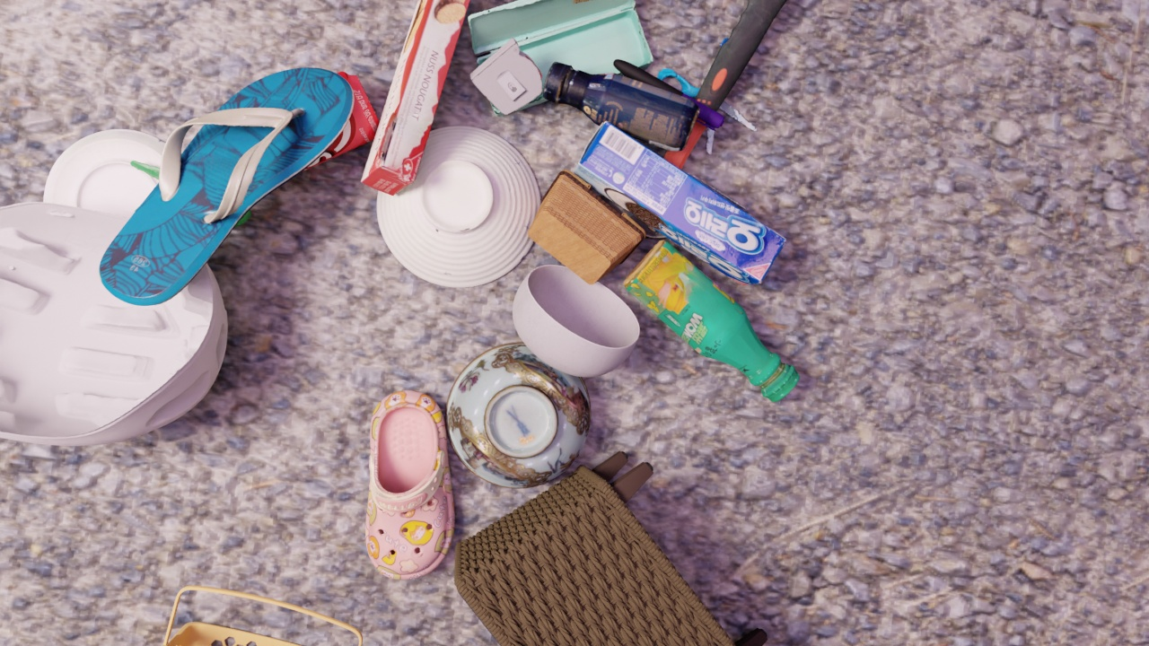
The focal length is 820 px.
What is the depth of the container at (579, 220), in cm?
86.5
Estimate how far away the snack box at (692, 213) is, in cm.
85.7
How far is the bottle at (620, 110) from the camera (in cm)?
85.4
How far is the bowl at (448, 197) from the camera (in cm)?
86.3
